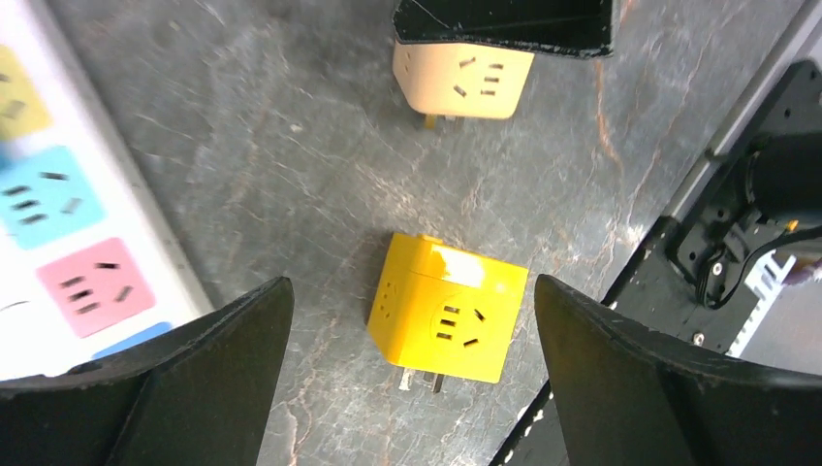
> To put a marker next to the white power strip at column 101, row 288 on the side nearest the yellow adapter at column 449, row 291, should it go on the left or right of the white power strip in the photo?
Right
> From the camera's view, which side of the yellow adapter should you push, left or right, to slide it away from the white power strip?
Left
